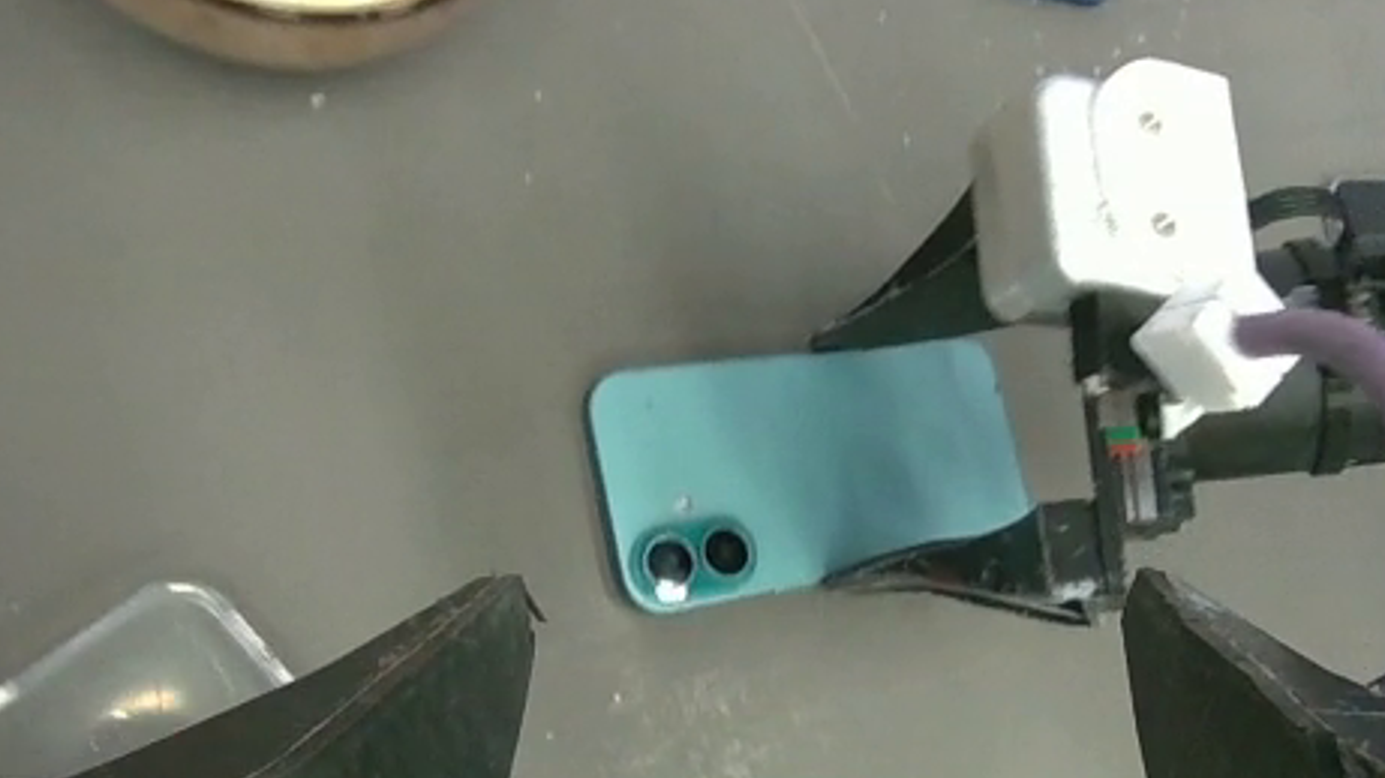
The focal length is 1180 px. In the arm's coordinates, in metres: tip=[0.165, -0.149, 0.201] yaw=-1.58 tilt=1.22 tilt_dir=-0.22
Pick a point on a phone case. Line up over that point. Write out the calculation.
Phone case: pixel (49, 692)
Where the gripper would land: (490, 706)
Offset right in the image: about -0.099 m
Offset up in the image: about 0.000 m
Image right, in the arm's axes = (cos(yaw), sin(yaw)) = (cos(-1.58), sin(-1.58)) = (-0.009, -1.000)
Image up, in the arm's axes = (-sin(yaw), cos(yaw)) = (1.000, -0.009)
Move = offset right * image right + offset up * image up = -0.099 * (-0.009, -1.000) + 0.000 * (1.000, -0.009) = (0.001, 0.099) m
New position = tip + move = (0.165, -0.149) + (0.001, 0.099) = (0.166, -0.050) m
Distance to move = sqrt(0.001^2 + 0.099^2) = 0.099 m
Lined up to begin with (within 0.02 m)? 0.099 >= 0.02, so no
